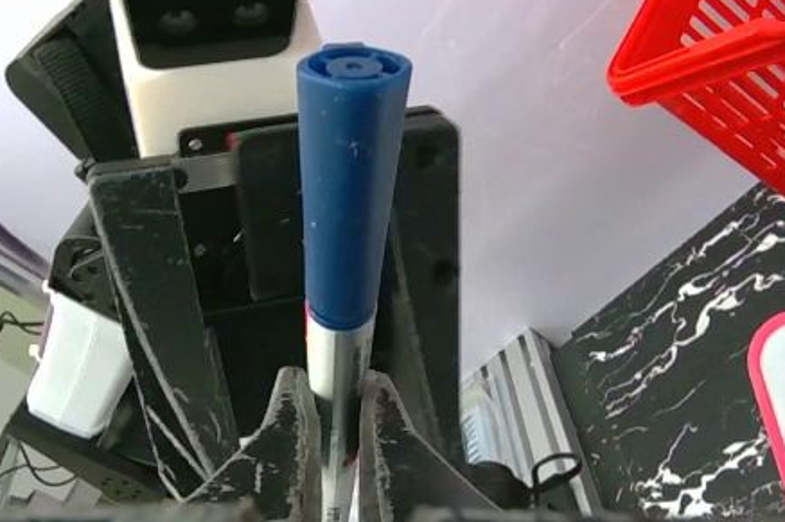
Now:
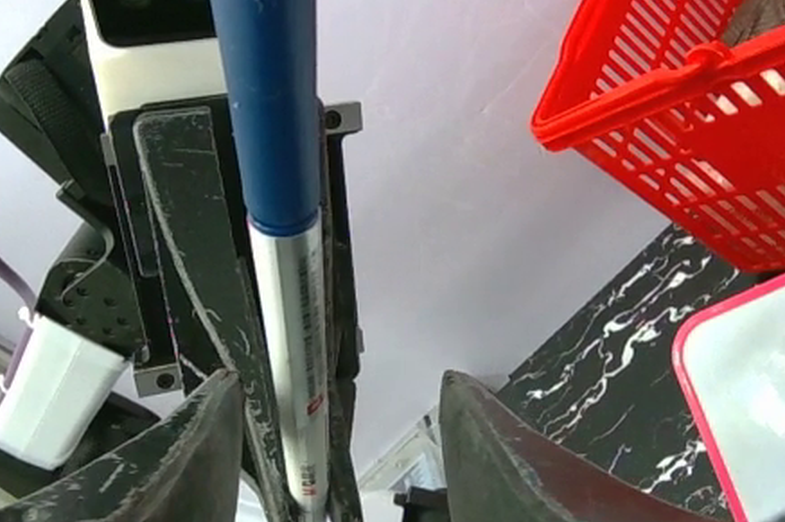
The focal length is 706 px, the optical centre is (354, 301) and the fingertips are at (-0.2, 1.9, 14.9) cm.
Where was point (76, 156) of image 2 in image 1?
[101, 139]
